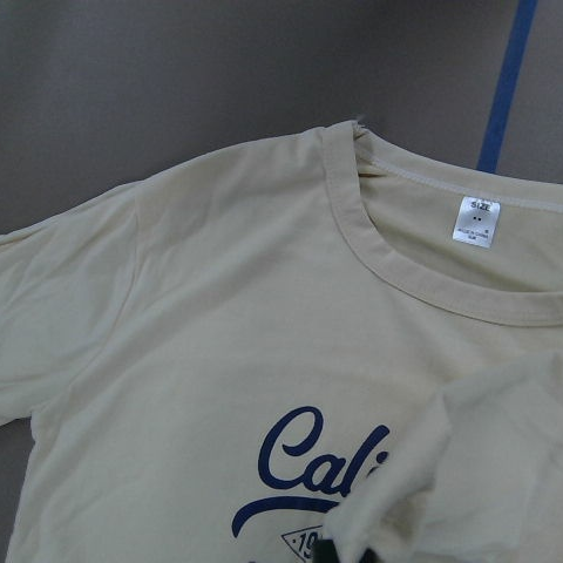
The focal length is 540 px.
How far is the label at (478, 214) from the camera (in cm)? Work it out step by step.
Real size ~ 2.5 cm
Edge pixels: (471, 243), (482, 199)
Size in the image = sqrt((482 - 471)**2 + (243 - 199)**2) = 45 px
Distance from the camera = focal length * real size / size in the image = 540 * 2.5 / 45 = 30.0 cm
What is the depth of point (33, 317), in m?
0.340
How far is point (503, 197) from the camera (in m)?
0.298
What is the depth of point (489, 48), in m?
0.314
